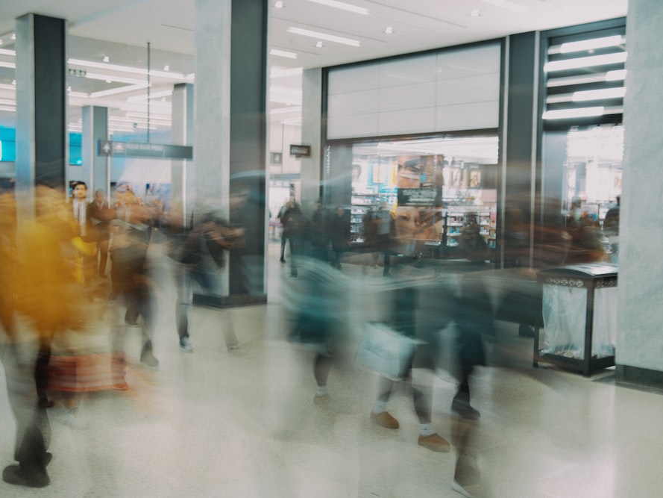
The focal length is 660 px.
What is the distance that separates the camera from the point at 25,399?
4022mm

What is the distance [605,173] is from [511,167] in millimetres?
9565

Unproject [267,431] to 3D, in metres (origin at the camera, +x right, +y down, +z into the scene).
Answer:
(-0.47, 1.35, 4.89)

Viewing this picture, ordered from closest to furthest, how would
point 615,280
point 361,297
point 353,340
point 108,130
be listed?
1. point 361,297
2. point 353,340
3. point 615,280
4. point 108,130

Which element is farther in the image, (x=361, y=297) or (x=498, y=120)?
(x=498, y=120)

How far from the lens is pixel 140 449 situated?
4.50m

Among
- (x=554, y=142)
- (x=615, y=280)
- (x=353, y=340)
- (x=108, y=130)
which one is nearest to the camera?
(x=353, y=340)

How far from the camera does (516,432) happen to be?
4966mm

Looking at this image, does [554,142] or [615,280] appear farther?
[554,142]

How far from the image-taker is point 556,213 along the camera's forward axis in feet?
15.7

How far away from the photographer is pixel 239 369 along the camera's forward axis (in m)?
6.74

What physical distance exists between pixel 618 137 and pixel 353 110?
6724mm

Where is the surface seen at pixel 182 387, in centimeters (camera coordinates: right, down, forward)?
(-136, 126, 603)

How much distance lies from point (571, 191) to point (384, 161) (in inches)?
189

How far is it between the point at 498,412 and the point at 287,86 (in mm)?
17757

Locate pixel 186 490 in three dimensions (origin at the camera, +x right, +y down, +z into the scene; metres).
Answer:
(-0.84, 1.40, 3.84)

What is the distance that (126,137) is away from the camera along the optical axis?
37.5 m

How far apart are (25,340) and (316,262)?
2158 millimetres

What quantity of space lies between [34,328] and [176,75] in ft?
59.2

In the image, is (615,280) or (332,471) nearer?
(332,471)

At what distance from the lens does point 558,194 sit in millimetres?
13401

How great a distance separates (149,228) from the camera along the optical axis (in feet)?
21.8

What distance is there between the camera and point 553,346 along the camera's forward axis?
6994 mm
